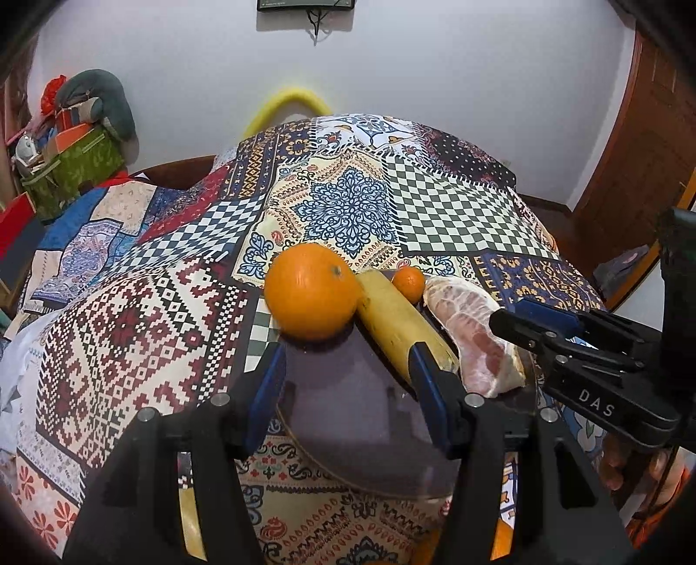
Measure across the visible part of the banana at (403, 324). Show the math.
Physical size ≈ 3.6 cm
Endpoints: (377, 344), (419, 313)
Apparent size = √((419 − 377)² + (344 − 313)²) = 52 px
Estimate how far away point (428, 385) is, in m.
0.087
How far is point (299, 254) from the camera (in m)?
0.165
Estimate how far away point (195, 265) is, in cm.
21.0
